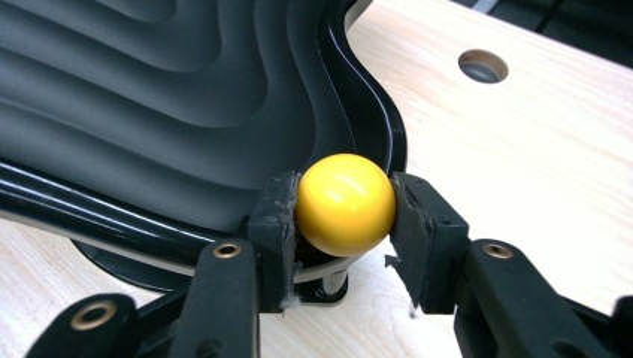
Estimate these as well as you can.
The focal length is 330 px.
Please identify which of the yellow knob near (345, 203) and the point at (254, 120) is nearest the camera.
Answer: the yellow knob near (345, 203)
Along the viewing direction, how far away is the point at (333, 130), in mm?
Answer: 177 millimeters
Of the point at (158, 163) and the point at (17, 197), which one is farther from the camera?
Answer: the point at (158, 163)
